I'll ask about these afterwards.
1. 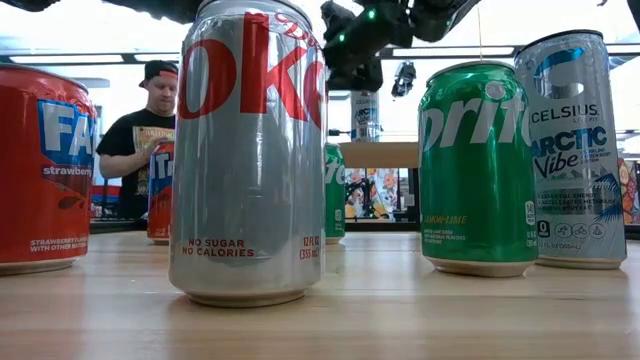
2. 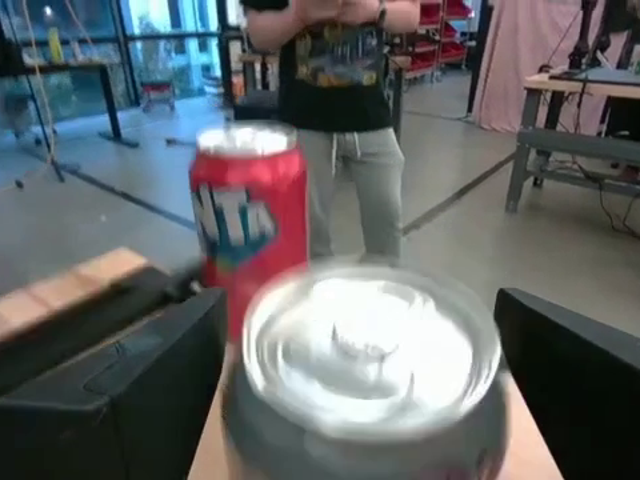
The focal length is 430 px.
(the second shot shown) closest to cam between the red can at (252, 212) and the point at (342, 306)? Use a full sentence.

Of the red can at (252, 212) and the point at (342, 306), the camera is closer to the point at (342, 306).

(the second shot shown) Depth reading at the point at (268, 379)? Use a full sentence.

The camera's distance to the point at (268, 379) comes out to 7.9 cm.

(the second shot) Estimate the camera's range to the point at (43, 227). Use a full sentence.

The point at (43, 227) sits 259.7 cm from the camera.

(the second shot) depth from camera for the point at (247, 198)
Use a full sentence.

The point at (247, 198) is at a depth of 22.0 cm.

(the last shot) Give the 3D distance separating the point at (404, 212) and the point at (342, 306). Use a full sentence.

In the real scene, the point at (404, 212) and the point at (342, 306) are separated by 273.7 cm, point to point.

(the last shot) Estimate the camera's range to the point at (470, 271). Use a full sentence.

The z-distance from the camera to the point at (470, 271) is 214.0 cm.

